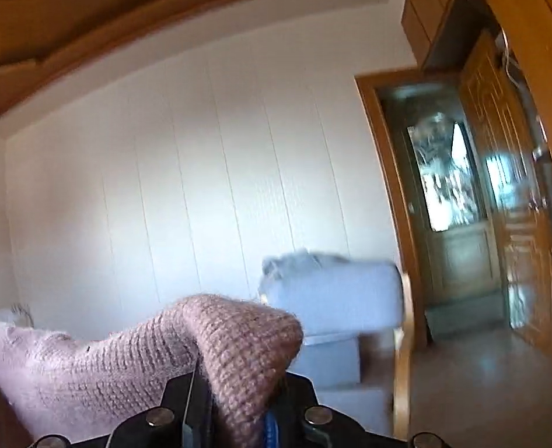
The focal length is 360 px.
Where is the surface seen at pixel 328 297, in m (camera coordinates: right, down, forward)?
(0.177, 0.240, 1.167)

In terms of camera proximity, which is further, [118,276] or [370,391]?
[118,276]

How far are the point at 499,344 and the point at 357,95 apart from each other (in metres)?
2.169

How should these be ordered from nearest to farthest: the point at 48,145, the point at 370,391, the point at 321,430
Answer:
the point at 321,430
the point at 370,391
the point at 48,145

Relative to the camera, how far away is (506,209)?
7.505 feet

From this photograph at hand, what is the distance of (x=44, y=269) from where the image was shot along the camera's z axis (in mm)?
3039

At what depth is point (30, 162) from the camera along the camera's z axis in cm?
315.2

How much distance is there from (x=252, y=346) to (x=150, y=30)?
319.6 centimetres

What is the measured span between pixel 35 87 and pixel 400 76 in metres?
3.368

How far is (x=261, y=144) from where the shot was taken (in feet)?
9.100

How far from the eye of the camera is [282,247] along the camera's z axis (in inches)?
105.90

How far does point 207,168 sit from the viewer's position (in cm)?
282.9

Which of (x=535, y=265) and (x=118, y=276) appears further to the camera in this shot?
(x=118, y=276)

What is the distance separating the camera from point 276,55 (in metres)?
2.784

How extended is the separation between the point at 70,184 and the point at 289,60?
2301 millimetres

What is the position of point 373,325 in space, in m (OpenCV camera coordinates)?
(0.321, 0.321, 1.100)

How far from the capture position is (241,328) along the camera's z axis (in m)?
0.087

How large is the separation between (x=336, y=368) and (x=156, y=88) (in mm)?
2713

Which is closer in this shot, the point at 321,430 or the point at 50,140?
the point at 321,430

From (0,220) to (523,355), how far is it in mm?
4849

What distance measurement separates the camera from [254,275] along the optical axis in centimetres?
270.4

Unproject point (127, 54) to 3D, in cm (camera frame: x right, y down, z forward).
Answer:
(-127.4, -155.7, 277.4)

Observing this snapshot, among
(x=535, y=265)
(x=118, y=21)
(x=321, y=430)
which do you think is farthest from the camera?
(x=118, y=21)
